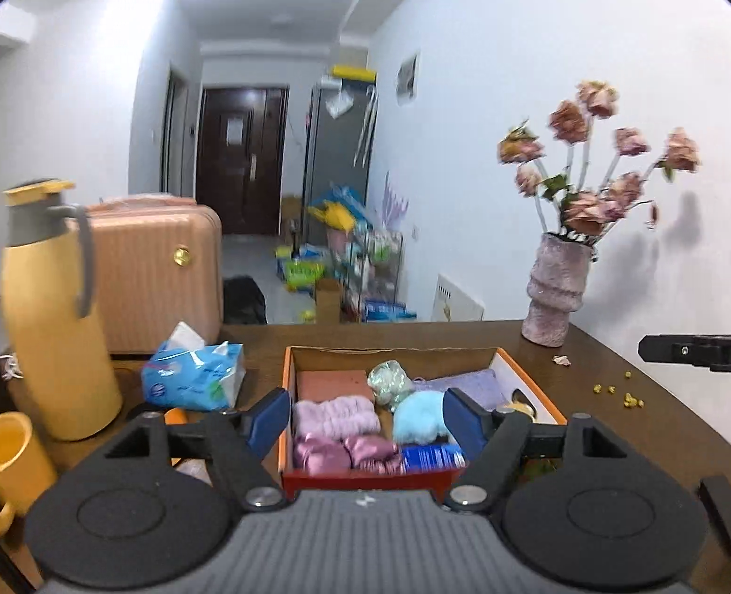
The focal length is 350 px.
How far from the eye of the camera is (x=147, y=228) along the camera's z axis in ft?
1.385

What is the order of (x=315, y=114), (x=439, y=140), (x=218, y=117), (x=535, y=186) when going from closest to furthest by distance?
1. (x=535, y=186)
2. (x=439, y=140)
3. (x=315, y=114)
4. (x=218, y=117)

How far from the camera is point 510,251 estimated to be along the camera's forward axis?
1.155 meters

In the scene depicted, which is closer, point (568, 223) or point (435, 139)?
point (568, 223)

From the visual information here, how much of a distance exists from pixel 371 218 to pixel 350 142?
725mm

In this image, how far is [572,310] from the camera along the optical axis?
645mm

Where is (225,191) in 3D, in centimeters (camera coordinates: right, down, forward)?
(-184.4, -140.5, 421.6)

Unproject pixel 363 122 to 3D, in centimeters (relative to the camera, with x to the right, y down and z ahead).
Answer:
(-1.8, -150.6, 276.4)

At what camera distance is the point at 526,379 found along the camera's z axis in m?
0.436

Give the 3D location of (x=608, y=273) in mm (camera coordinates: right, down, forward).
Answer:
(613, -65, 731)

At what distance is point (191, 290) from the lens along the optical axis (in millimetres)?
472

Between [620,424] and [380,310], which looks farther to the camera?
[380,310]

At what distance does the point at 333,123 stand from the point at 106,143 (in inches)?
73.20

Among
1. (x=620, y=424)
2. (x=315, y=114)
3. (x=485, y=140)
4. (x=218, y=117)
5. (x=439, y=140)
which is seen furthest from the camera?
(x=218, y=117)

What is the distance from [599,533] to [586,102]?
63.6cm

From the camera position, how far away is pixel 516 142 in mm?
435

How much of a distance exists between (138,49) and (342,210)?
2.134 metres

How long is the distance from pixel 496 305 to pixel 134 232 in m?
1.165

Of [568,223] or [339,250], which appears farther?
[339,250]

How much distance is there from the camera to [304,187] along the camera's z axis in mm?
2964

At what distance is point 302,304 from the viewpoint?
2.641 meters

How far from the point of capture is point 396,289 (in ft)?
7.360

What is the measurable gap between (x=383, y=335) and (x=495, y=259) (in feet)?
2.511
